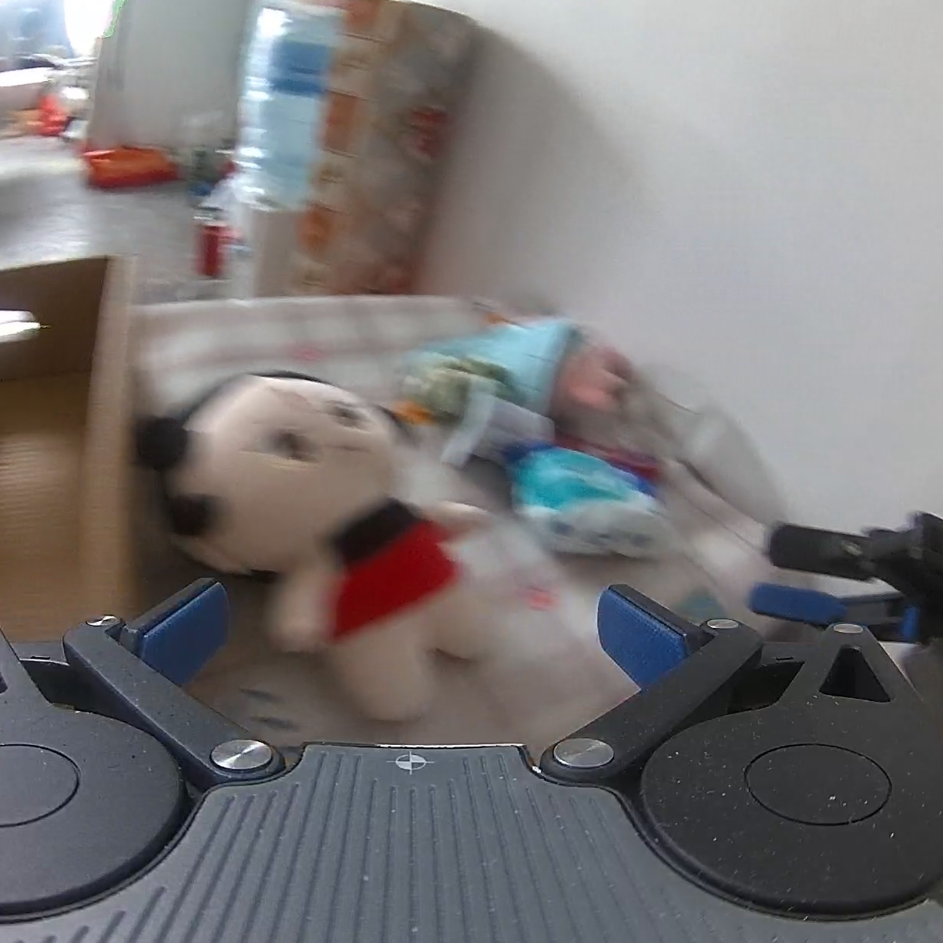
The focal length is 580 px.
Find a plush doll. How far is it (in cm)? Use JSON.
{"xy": [276, 470], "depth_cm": 27.4}
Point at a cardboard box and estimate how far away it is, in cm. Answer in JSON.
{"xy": [15, 540], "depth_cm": 31.0}
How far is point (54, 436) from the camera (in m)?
0.383
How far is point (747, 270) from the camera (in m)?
0.460
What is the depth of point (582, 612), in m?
0.360
